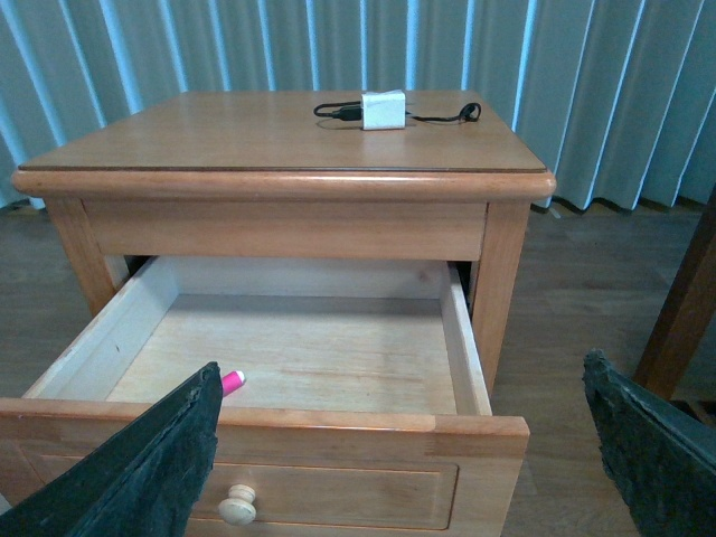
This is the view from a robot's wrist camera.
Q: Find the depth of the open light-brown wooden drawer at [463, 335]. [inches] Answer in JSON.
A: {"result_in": 15.0}
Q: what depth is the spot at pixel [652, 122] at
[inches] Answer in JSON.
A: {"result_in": 53.2}
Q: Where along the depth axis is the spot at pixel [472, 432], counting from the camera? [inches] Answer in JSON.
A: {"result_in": 10.1}
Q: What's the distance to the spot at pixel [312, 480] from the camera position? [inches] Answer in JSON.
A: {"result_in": 11.3}
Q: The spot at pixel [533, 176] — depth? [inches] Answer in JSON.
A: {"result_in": 14.6}
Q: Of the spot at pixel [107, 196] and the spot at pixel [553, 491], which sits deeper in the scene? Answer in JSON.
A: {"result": "spot at pixel [553, 491]"}
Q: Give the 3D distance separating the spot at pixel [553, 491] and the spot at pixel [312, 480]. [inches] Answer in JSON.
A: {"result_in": 19.8}
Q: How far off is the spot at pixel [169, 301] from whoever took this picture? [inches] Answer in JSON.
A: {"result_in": 20.9}
